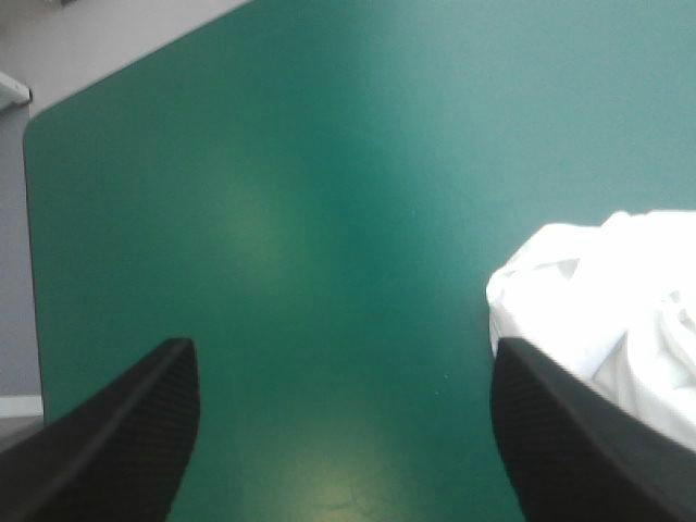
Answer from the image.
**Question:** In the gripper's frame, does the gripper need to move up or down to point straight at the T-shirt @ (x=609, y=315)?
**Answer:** down

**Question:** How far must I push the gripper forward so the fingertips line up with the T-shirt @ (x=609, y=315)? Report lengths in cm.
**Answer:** 20.1

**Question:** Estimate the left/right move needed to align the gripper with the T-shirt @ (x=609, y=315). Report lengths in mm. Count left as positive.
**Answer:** -169

